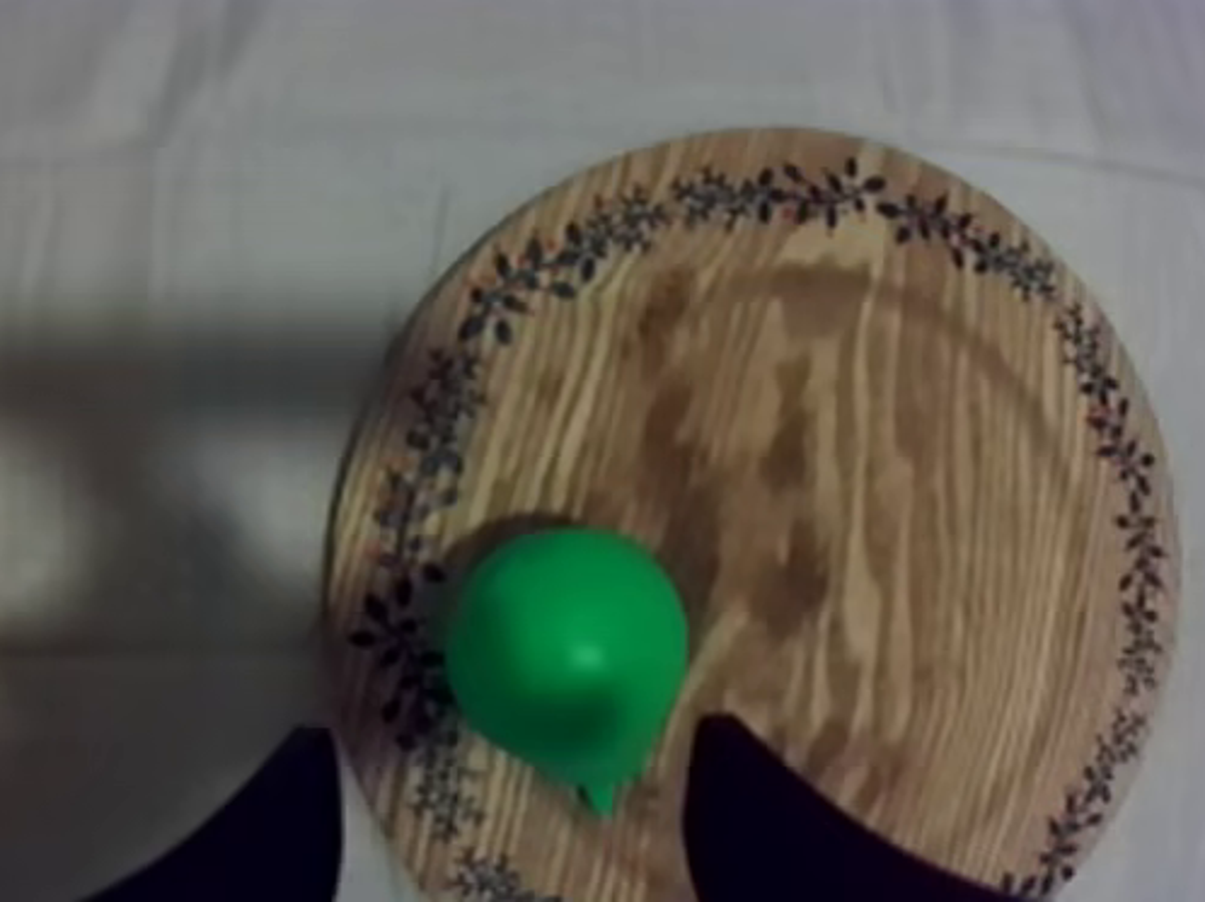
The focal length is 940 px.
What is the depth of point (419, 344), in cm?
29.7
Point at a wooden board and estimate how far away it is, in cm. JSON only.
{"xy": [891, 477], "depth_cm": 30.4}
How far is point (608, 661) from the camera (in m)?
0.26
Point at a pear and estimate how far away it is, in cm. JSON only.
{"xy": [567, 639], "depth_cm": 25.6}
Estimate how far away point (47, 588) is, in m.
0.29
